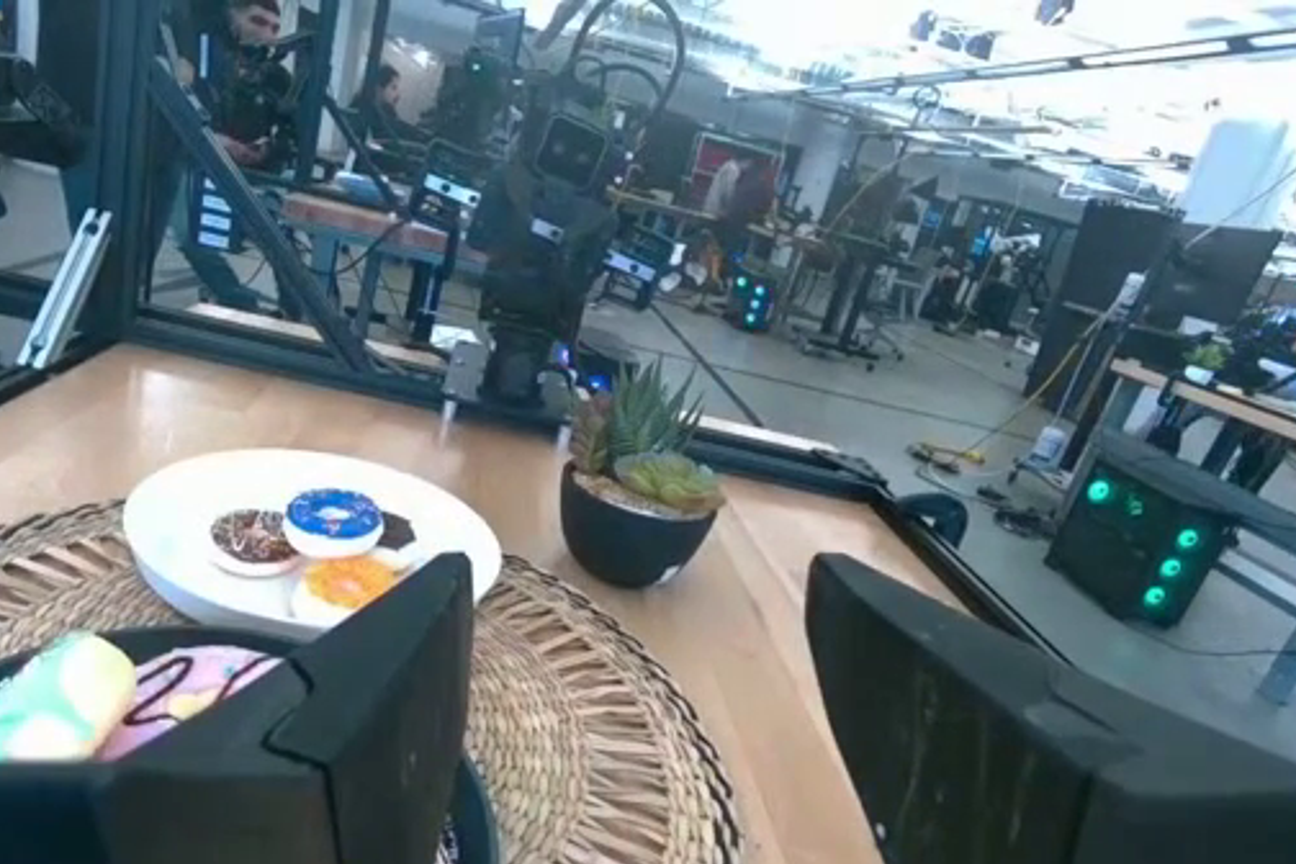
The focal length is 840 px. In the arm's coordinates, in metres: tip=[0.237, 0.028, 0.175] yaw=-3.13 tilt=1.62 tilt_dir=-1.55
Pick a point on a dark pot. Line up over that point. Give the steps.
Dark pot: at (631, 549)
Going straight down, the gripper lands: below the image
Error right in the image: about 0.073 m
Error up in the image: about 0.373 m
Image right, in the arm's axes = (cos(yaw), sin(yaw)) = (cos(-3.13), sin(-3.13)) = (-1.000, -0.012)
Image up, in the arm's axes = (-sin(yaw), cos(yaw)) = (0.012, -1.000)
Move = error right * image right + error up * image up = 0.073 * (-1.000, -0.012) + 0.373 * (0.012, -1.000) = (-0.069, -0.374) m
Goal = tip + move = (0.237, 0.028) + (-0.069, -0.374) = (0.168, -0.346) m
Distance to move = sqrt((-0.069)^2 + (-0.374)^2) = 0.380 m
Lined up already (within 0.02 m)? 0.380 >= 0.02, so no
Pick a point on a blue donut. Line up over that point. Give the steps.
Blue donut: at (333, 513)
Going straight down, the gripper lands: below the image
Error right in the image: about -0.094 m
Error up in the image: about 0.300 m
Image right, in the arm's axes = (cos(yaw), sin(yaw)) = (cos(-3.13), sin(-3.13)) = (-1.000, -0.012)
Image up, in the arm's axes = (-sin(yaw), cos(yaw)) = (0.012, -1.000)
Move = error right * image right + error up * image up = -0.094 * (-1.000, -0.012) + 0.300 * (0.012, -1.000) = (0.098, -0.299) m
Goal = tip + move = (0.237, 0.028) + (0.098, -0.299) = (0.335, -0.271) m
Distance to move = sqrt(0.098^2 + (-0.299)^2) = 0.315 m
Lined up already (within 0.02 m)? 0.315 >= 0.02, so no
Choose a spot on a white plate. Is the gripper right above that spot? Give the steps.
White plate: at (219, 484)
Going straight down, the gripper lands: below the image
Error right in the image: about -0.170 m
Error up in the image: about 0.356 m
Image right, in the arm's axes = (cos(yaw), sin(yaw)) = (cos(-3.13), sin(-3.13)) = (-1.000, -0.012)
Image up, in the arm's axes = (-sin(yaw), cos(yaw)) = (0.012, -1.000)
Move = error right * image right + error up * image up = -0.170 * (-1.000, -0.012) + 0.356 * (0.012, -1.000) = (0.174, -0.354) m
Goal = tip + move = (0.237, 0.028) + (0.174, -0.354) = (0.411, -0.326) m
Distance to move = sqrt(0.174^2 + (-0.354)^2) = 0.394 m
Lined up (within 0.02 m)? 0.394 >= 0.02, so no
